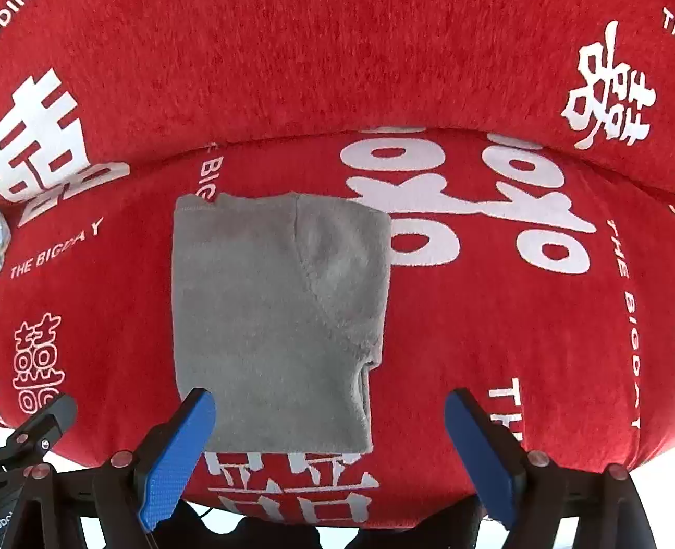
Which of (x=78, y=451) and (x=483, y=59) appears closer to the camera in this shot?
(x=483, y=59)

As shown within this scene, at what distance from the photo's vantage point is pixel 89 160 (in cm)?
35.5

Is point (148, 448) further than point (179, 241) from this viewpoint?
No

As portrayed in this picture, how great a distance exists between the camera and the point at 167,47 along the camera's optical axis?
248mm

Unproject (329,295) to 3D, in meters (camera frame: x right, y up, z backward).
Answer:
(-0.007, -0.019, -0.296)

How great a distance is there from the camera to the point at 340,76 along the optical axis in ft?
0.989

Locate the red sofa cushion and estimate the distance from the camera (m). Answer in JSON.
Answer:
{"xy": [493, 342], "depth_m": 0.308}

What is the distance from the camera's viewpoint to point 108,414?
333mm

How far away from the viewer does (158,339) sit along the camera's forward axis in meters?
0.349

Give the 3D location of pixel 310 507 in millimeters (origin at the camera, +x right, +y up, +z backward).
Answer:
(-29, -262, -296)

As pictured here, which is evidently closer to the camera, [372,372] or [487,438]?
[487,438]

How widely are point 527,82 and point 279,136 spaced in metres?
0.327

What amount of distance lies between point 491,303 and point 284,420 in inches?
9.61

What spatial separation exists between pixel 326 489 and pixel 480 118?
0.477 m

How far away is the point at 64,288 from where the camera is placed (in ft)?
1.243

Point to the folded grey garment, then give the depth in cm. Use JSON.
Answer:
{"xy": [274, 315], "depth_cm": 29.2}

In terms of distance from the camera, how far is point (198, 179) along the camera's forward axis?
414mm

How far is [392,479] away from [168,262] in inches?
14.66

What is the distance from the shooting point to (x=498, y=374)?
297mm
